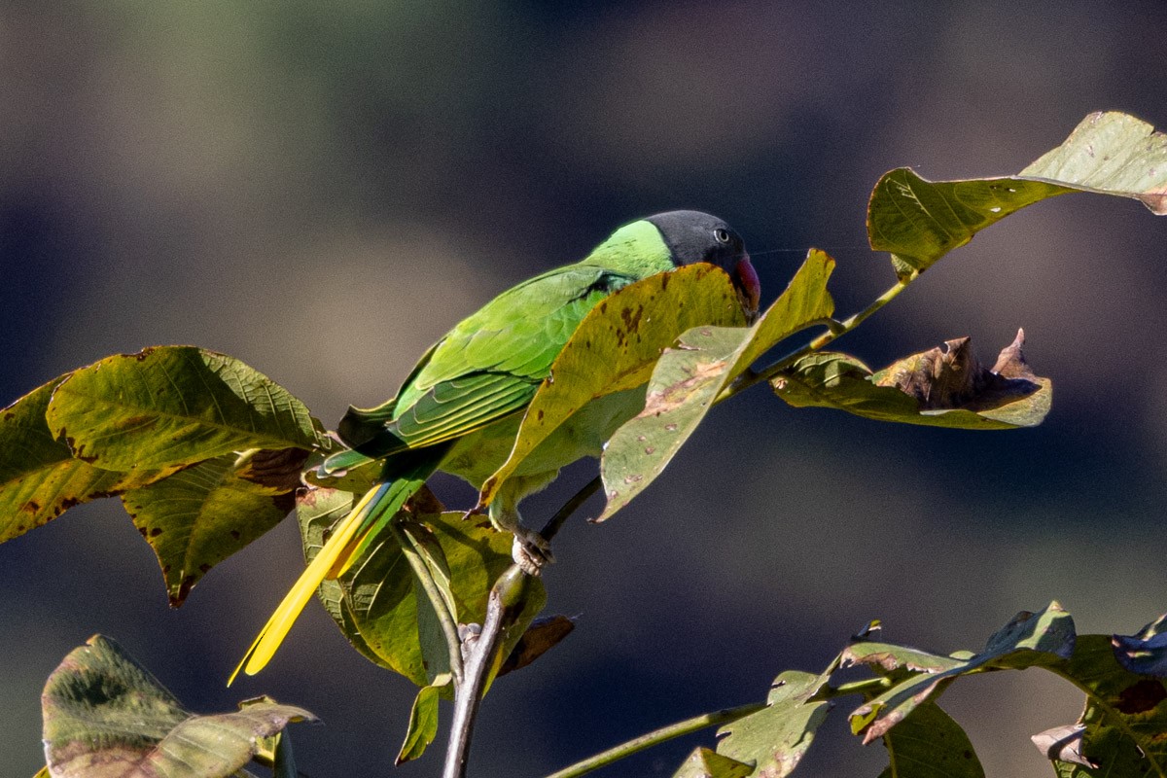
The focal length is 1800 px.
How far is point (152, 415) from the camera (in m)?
0.606
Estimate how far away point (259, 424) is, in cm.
62.3
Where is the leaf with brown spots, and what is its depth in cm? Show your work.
Position in the image: (175, 409)
Opposite edges: (49, 407), (317, 421)
Apparent span = √((317 − 49)² + (421 − 407)²) = 268 px
Physical span ≈ 9.1 cm
Distance = focal length × physical span ÷ apparent span = 1800 × 9.1 ÷ 268 = 61.1 cm
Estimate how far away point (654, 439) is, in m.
0.514
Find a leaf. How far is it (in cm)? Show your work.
Position in the image: (923, 389)
Opposite edges: (771, 381), (1051, 393)
Apparent span = √((1051 − 771)² + (393 − 381)²) = 280 px
Physical span ≈ 9.4 cm
Distance = focal length × physical span ÷ apparent span = 1800 × 9.4 ÷ 280 = 60.4 cm
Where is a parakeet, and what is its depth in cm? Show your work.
Position in the image: (498, 393)
Opposite edges: (232, 678), (713, 216)
Apparent span = √((713 − 232)² + (678 − 216)²) = 667 px
Physical span ≈ 29.0 cm
Distance = focal length × physical span ÷ apparent span = 1800 × 29.0 ÷ 667 = 78.3 cm
